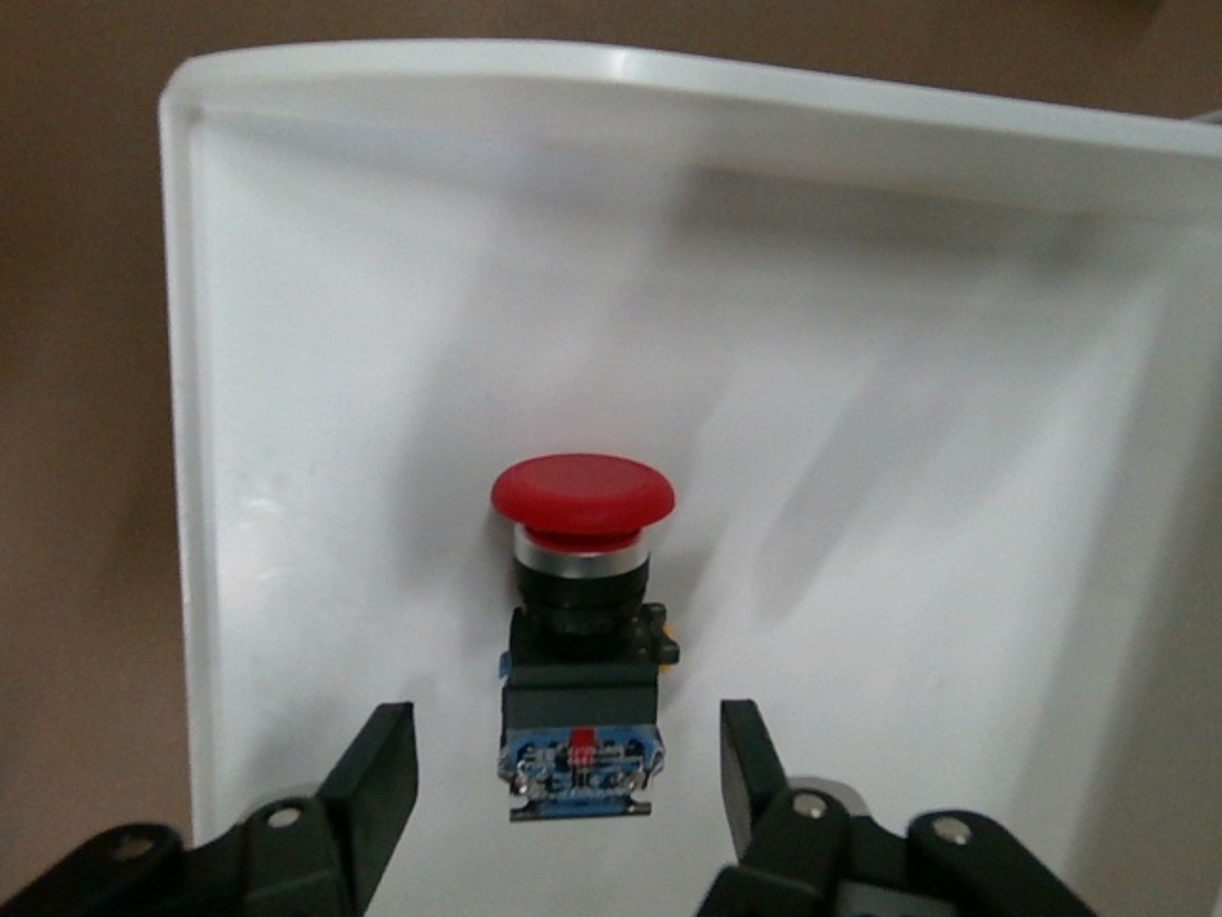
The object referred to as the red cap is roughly 38mm long.
